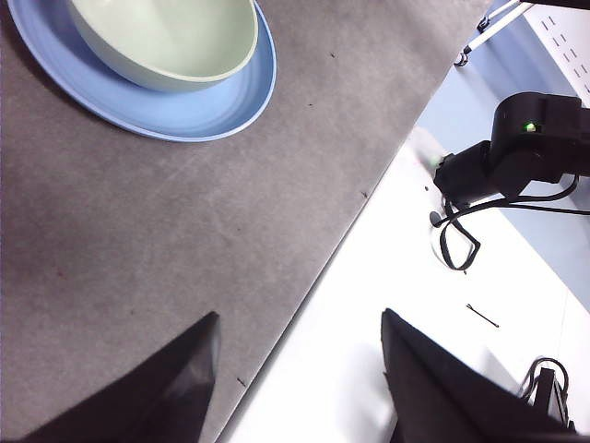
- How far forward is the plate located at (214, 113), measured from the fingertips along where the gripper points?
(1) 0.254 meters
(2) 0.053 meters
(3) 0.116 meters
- 1
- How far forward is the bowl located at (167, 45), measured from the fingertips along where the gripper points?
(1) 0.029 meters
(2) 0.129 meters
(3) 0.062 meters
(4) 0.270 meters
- 4
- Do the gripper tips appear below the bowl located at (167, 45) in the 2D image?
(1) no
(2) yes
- 2
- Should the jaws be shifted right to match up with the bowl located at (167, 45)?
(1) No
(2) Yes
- 1
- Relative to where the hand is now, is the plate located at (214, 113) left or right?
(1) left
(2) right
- 1
